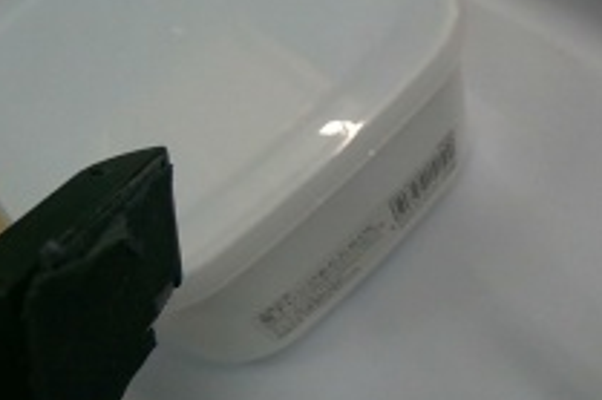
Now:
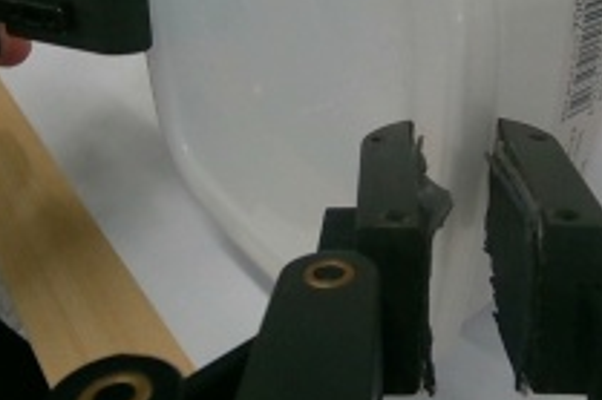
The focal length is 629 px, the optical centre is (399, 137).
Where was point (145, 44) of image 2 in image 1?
moved
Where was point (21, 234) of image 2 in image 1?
out of view
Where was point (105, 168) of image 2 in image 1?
out of view
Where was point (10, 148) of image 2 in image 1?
out of view
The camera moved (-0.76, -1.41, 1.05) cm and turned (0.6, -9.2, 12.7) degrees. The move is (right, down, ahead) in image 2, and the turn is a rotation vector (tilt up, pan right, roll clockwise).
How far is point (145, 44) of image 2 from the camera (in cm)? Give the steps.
Match in image 1: it moved, so can't triangulate
Depth ≈ 18.7 cm
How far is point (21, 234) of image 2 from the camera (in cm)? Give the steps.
Match in image 1: out of view, so can't triangulate
Depth ≈ 32.5 cm
